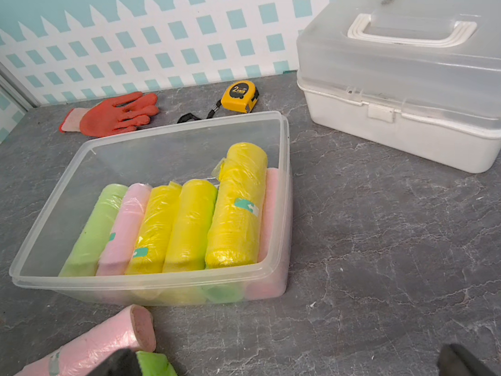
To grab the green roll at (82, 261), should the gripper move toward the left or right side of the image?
Left

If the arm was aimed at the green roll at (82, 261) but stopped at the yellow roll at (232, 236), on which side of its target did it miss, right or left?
Right

